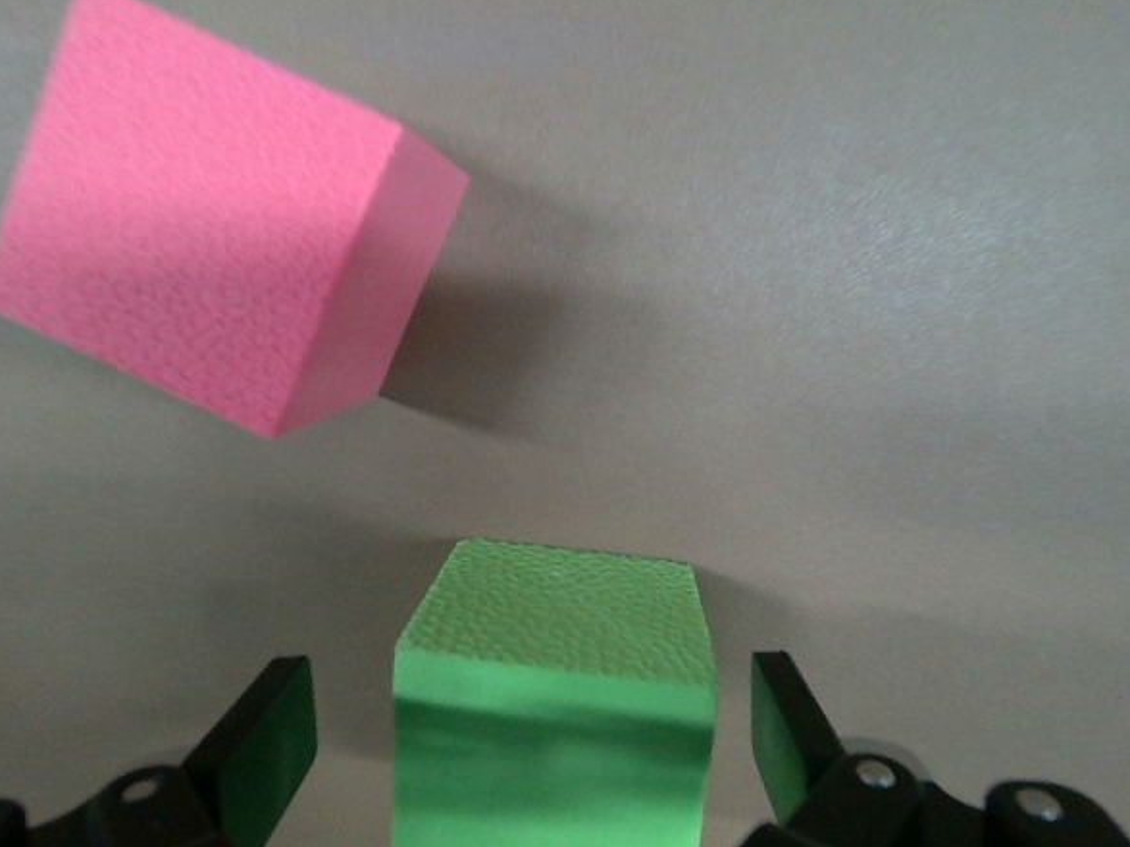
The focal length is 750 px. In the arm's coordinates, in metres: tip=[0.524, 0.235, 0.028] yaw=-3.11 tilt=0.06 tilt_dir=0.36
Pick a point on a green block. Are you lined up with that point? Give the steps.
Green block: pixel (551, 701)
Where the gripper would land: (535, 664)
Gap right in the image ≈ 0.007 m
Gap up in the image ≈ 0.011 m (measured parallel to the ground, though from here the point appears below the landing spot)
Image right, in the arm's axes = (cos(yaw), sin(yaw)) = (cos(-3.11), sin(-3.11)) = (-1.000, -0.032)
Image up, in the arm's axes = (-sin(yaw), cos(yaw)) = (0.032, -1.000)
Move = gap right × image right + gap up × image up = 0.007 × (-1.000, -0.032) + 0.011 × (0.032, -1.000) = (-0.007, -0.011) m
Goal = tip + move = (0.524, 0.235) + (-0.007, -0.011) = (0.517, 0.224) m
Distance to move = √((-0.007)² + (-0.011)²) = 0.013 m
Lined up (within 0.02 m)? 0.013 < 0.02, so yes
